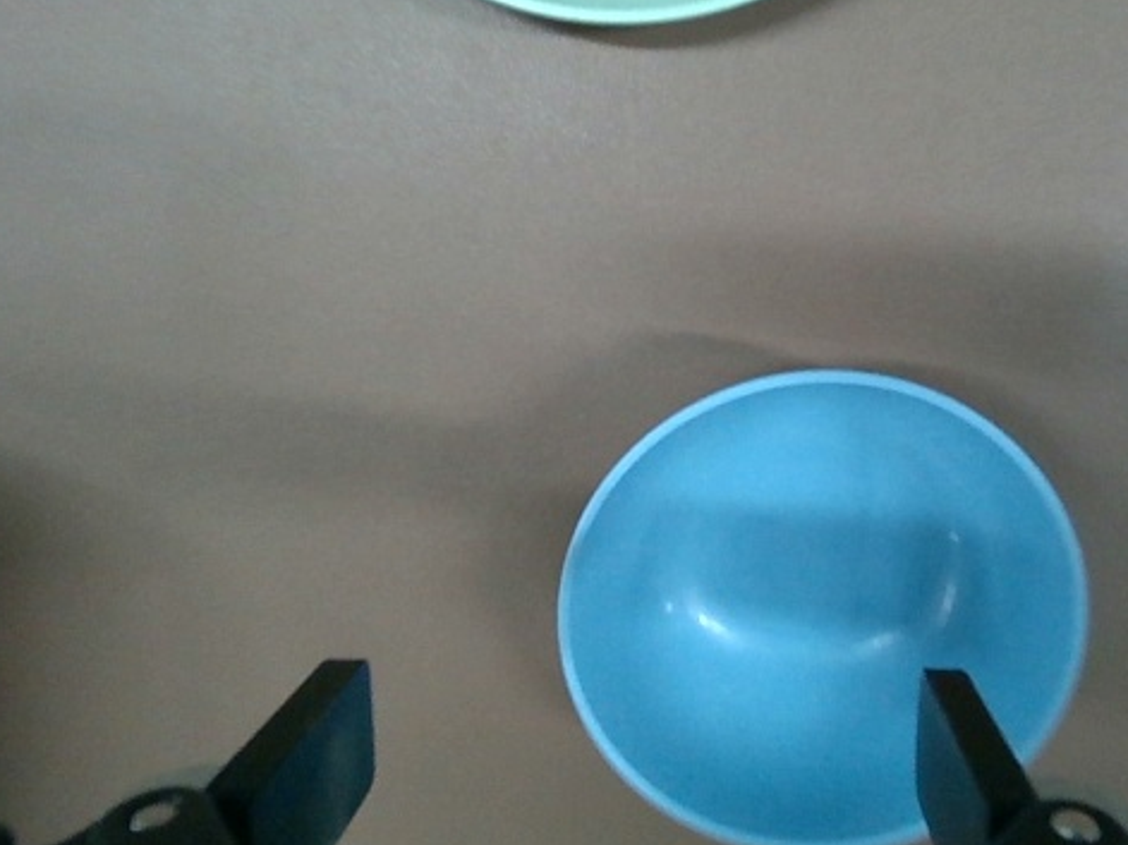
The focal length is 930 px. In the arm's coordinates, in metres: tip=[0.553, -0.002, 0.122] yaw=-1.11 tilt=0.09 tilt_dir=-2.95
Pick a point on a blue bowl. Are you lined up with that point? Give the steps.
Blue bowl: pixel (817, 537)
Where the gripper would land: (679, 507)
Offset right in the image: about 0.042 m
Offset up in the image: about -0.012 m
Image right, in the arm's axes = (cos(yaw), sin(yaw)) = (cos(-1.11), sin(-1.11)) = (0.445, -0.896)
Image up, in the arm's axes = (-sin(yaw), cos(yaw)) = (0.896, 0.445)
Move = offset right * image right + offset up * image up = 0.042 * (0.445, -0.896) + (-0.012) * (0.896, 0.445) = (0.008, -0.043) m
New position = tip + move = (0.553, -0.002) + (0.008, -0.043) = (0.561, -0.045) m
Length of the move = sqrt(0.008^2 + (-0.043)^2) = 0.044 m
Lined up (within 0.02 m)? 0.044 >= 0.02, so no
